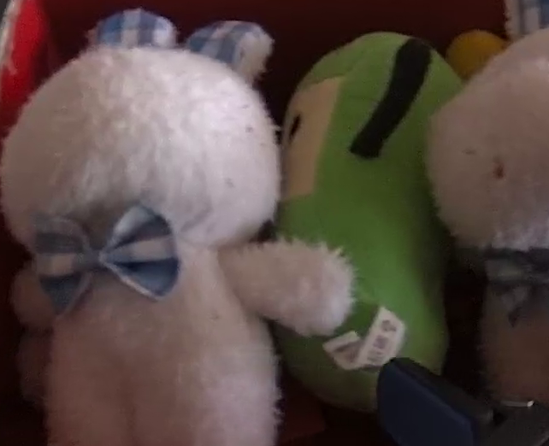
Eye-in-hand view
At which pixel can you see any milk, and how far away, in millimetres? Milk not found
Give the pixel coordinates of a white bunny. (156, 187)
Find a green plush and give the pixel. (369, 196)
